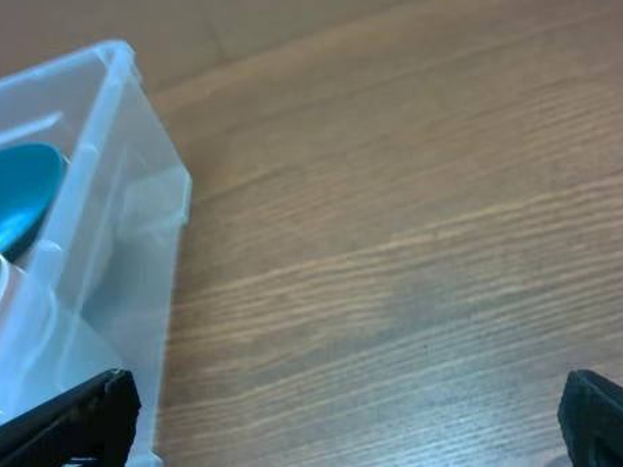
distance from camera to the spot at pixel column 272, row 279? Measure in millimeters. 342 mm
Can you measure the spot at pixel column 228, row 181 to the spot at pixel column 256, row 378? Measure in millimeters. 209 mm
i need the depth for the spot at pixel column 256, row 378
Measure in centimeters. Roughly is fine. 29 cm
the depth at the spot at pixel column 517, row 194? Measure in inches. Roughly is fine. 13 in
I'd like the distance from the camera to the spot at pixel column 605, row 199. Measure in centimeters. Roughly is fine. 29 cm
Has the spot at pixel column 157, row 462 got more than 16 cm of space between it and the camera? yes
